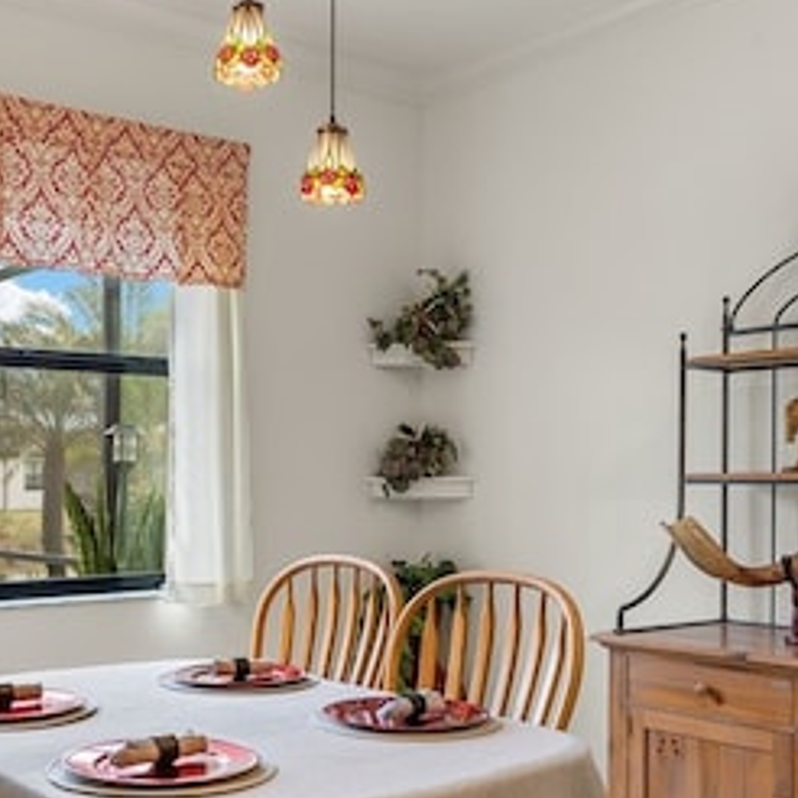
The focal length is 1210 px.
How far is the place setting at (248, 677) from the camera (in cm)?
257.4
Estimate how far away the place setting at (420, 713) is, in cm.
217.0
